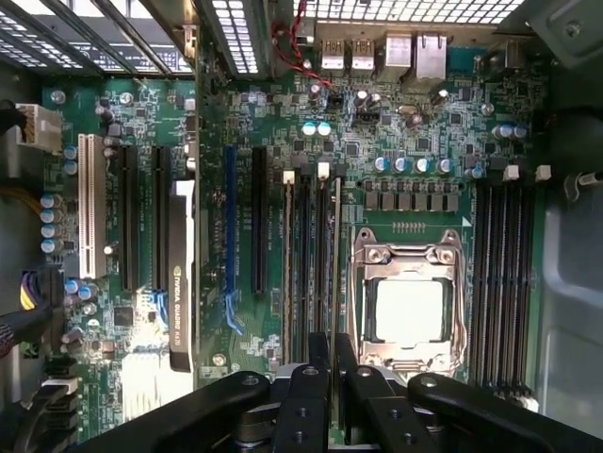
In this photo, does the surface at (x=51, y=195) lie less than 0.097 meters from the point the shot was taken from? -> No.
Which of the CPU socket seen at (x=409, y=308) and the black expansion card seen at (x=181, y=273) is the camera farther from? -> The CPU socket.
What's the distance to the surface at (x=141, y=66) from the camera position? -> Approximately 0.217 meters.
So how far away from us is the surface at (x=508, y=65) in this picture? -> Approximately 0.212 meters.
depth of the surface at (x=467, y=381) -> Approximately 0.246 meters.
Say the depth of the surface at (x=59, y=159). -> Approximately 0.228 meters.
